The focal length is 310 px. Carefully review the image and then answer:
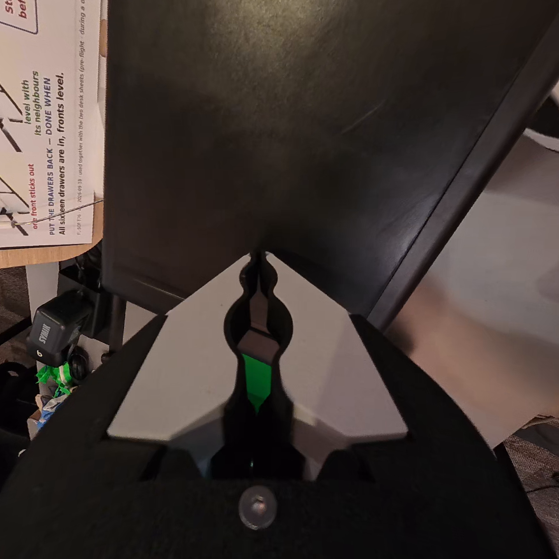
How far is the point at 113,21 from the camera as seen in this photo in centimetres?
12.4

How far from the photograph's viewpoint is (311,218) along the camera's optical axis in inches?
5.50

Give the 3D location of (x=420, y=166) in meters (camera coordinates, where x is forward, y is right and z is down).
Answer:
(0.123, 0.053, -0.042)

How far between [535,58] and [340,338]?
0.10 metres

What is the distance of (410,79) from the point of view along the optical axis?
11.2 cm

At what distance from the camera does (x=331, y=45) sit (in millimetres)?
112

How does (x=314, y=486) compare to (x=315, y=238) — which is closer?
(x=314, y=486)

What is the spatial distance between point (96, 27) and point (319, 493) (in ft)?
0.89

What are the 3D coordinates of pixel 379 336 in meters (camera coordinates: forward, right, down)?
(0.090, 0.028, 0.016)

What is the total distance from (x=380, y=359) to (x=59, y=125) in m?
0.25

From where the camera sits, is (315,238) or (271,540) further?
(315,238)

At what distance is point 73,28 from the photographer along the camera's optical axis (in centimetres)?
18.8

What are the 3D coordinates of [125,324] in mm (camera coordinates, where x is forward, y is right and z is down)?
(494, -251, 74)

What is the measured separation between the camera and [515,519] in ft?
0.17

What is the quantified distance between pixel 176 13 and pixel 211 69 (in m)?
0.02

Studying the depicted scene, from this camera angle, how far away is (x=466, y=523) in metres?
0.05

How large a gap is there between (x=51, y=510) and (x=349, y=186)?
130 millimetres

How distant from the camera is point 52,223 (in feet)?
0.79

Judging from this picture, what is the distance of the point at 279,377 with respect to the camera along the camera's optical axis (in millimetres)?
75

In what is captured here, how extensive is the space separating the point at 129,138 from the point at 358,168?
10.2 cm
